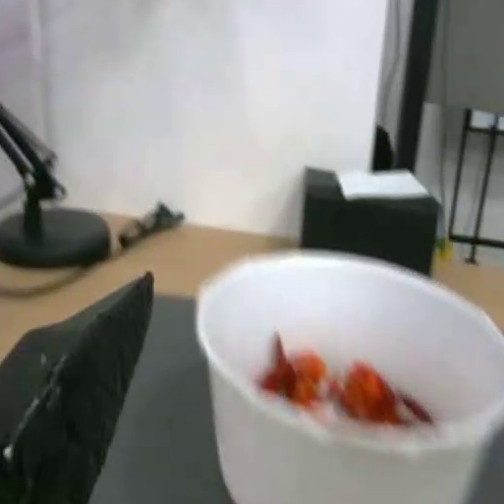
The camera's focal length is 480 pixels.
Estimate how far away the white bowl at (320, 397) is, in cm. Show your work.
Physical span: about 19.7 cm
Edges: (198, 335), (475, 477)
Span in the image = sqrt((475 - 198)^2 + (477 - 335)^2) = 311 px
Depth = focal length * physical span / span in the image = 480 * 19.7 / 311 = 30.4 cm
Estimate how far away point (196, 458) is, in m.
0.38
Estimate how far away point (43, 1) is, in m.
0.72
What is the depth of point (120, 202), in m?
0.81
